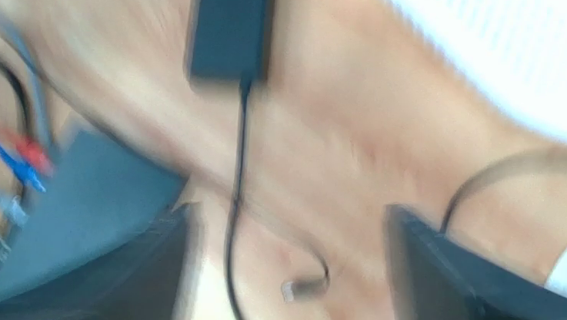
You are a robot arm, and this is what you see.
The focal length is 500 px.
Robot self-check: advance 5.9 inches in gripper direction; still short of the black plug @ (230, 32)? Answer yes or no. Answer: yes
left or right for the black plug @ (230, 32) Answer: left
